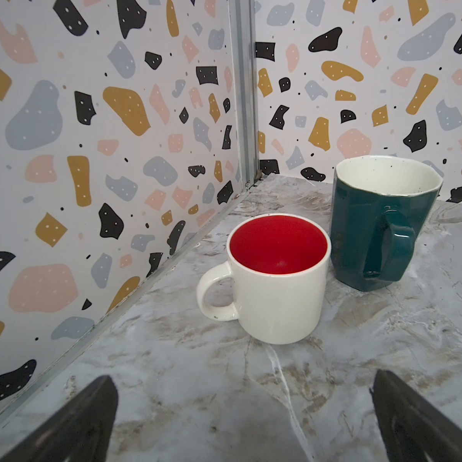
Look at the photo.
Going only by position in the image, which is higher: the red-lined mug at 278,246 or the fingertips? The red-lined mug at 278,246
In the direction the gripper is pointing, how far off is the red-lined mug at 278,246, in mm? 160 mm
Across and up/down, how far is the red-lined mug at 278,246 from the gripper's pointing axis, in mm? 31 mm to the right, 30 mm down
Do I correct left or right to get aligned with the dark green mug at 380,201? Right
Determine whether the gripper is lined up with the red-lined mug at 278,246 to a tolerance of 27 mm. No
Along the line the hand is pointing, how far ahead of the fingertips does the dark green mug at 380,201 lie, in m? 0.128 m
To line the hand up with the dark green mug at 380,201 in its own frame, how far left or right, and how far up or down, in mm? 103 mm to the right, 23 mm up
